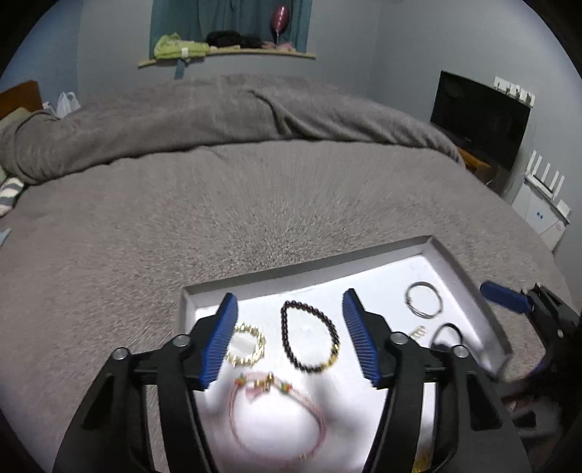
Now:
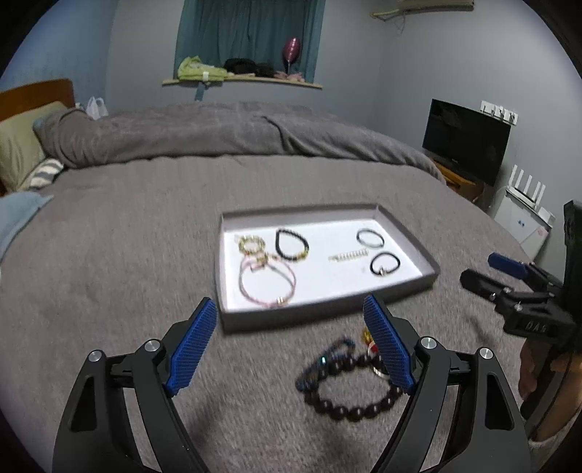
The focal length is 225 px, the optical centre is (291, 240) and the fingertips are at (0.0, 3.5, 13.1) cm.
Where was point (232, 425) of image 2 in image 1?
out of view
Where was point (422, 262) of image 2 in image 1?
[491, 340]
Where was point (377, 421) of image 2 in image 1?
out of view
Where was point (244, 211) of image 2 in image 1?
[225, 277]
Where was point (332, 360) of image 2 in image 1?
out of view
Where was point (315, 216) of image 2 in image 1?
[342, 268]
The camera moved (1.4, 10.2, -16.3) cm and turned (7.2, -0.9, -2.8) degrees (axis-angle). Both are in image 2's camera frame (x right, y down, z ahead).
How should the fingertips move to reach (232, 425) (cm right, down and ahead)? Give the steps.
In image 1: out of view, so can't triangulate
Estimated depth ≈ 12.9 cm
Right of the camera ≈ -4.7 cm
Down from the camera ≈ 14.8 cm
Offset = (right, down, depth) − fingertips = (-4.7, 14.8, 12.9) − (0.0, 3.5, 13.1) = (-4.7, 11.3, -0.2) cm
If I closed now, would that point be between the fingertips? no
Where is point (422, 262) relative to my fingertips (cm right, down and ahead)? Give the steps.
In image 1: (491, 340)
Lens distortion: too large to triangulate
Estimated depth ≈ 30.6 cm
Right of the camera ≈ 20.5 cm
Down from the camera ≈ 3.4 cm
Offset = (right, down, depth) − fingertips = (20.5, 3.4, 30.6) − (0.0, 3.5, 13.1) = (20.5, -0.1, 17.5) cm
If I closed now, would that point be between the fingertips? no
